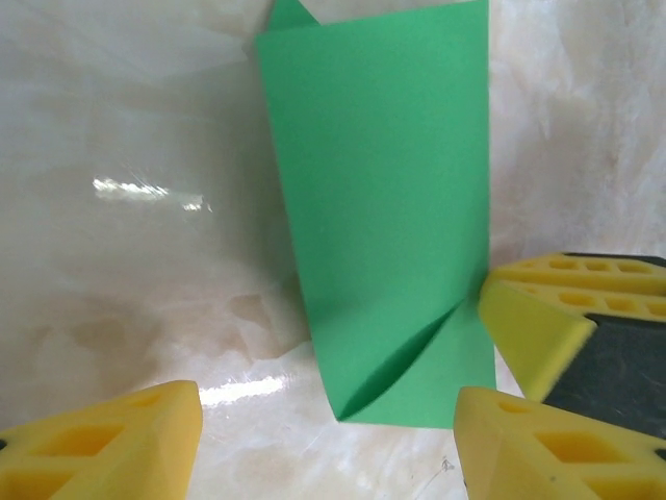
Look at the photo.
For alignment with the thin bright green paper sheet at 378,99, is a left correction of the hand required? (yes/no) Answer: No
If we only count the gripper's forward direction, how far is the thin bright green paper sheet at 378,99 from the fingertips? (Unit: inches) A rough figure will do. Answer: 2
